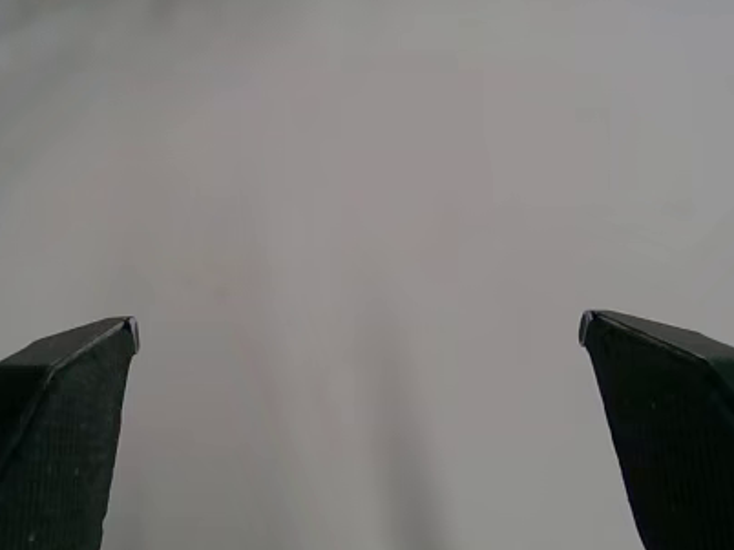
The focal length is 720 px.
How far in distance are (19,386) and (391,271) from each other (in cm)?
17.1

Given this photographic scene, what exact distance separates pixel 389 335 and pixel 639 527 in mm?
136

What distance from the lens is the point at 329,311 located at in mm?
227

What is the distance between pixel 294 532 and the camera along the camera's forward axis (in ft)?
0.606

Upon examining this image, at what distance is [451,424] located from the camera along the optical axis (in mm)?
199

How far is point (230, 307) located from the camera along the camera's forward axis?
231 millimetres

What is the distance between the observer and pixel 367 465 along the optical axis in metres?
0.195

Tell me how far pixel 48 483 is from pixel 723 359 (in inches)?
2.72

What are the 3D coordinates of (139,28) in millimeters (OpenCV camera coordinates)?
(-109, -119, 341)

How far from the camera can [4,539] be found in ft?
0.194

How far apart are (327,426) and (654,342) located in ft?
0.431

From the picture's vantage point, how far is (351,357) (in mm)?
216

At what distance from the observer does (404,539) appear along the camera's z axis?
0.596 feet

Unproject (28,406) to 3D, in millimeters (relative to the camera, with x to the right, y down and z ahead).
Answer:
(-32, 13, 67)

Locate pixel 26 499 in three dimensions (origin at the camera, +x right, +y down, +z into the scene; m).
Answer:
(-0.031, 0.020, 0.063)

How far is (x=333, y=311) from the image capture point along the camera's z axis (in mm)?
227
